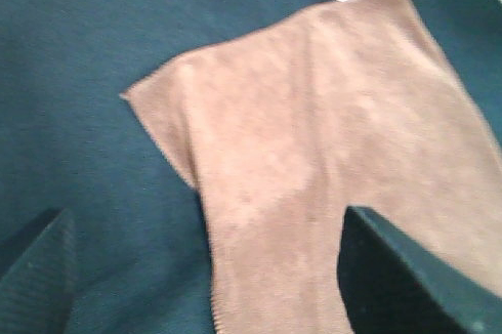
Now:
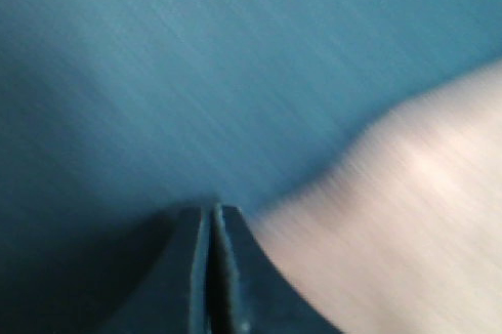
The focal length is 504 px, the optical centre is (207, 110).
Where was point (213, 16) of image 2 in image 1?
[90, 4]
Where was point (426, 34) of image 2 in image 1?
[185, 4]
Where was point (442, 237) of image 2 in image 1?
[188, 73]
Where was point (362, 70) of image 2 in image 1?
[154, 18]
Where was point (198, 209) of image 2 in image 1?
on the gripper
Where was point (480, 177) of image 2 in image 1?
[209, 54]
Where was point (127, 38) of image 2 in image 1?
[59, 13]
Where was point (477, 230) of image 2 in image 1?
[207, 71]
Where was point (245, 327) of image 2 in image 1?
on the gripper
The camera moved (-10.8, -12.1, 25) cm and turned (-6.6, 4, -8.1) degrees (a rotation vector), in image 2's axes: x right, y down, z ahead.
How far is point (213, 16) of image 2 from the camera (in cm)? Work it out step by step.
Match in image 1: (90, 4)
Lens distortion: small
With the camera's turn undone = (90, 4) rotated by (6.6, -4, 8.1) degrees = (69, -80)
Disparity in x = 69 - 213 = -144 px
Pixels from centre = 69 - 207 = -138 px
Depth = (focal length × move right - pixels from centre × move ahead) / disparity = (504 × (-10.8) - (-138) × 25) / (-144) = (-5443.2 - (-3450)) / (-144) = -1993.2 / (-144) = 13.8 cm
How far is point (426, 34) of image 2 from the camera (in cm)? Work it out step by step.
Match in image 1: (185, 4)
Lens distortion: small
With the camera's turn undone = (185, 4) rotated by (6.6, -4, 8.1) degrees = (168, -64)
Disparity in x = 168 - 426 = -258 px
Pixels from centre = 168 - 207 = -39 px
Depth = (focal length × move right - pixels from centre × move ahead) / disparity = (504 × (-10.8) - (-39) × 25) / (-258) = (-5443.2 - (-975)) / (-258) = -4468.2 / (-258) = 17.3 cm
